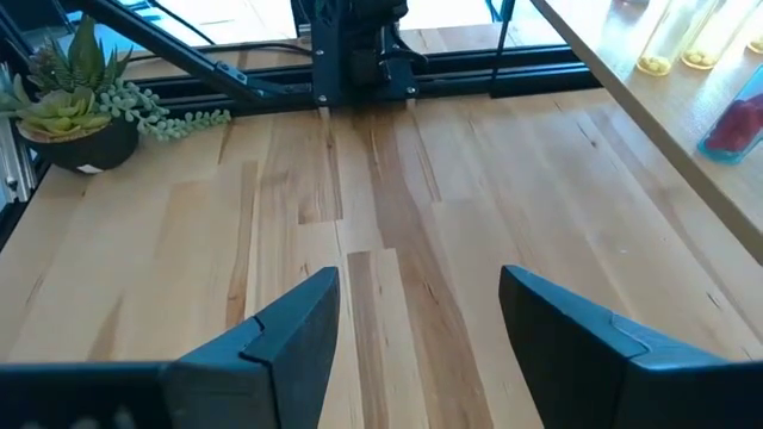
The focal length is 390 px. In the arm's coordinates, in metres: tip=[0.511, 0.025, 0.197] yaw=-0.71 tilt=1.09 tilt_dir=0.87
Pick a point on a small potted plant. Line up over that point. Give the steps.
Small potted plant: pixel (72, 107)
Spot straight below the gripper: below the image
Gap right in the image ≈ -0.313 m
Gap up in the image ≈ 0.255 m
Image right, in the arm's axes = (cos(yaw), sin(yaw)) = (cos(-0.71), sin(-0.71)) = (0.758, -0.652)
Image up, in the arm's axes = (-sin(yaw), cos(yaw)) = (0.652, 0.758)
Move = gap right · image right + gap up · image up = -0.313 · (0.758, -0.652) + 0.255 · (0.652, 0.758) = (-0.071, 0.397) m
Target = tip + move = (0.511, 0.025) + (-0.071, 0.397) = (0.440, 0.422) m
Length of the move = √((-0.071)² + 0.397²) = 0.403 m
Lined up before moving (within 0.02 m)? 0.403 ≥ 0.02, so no
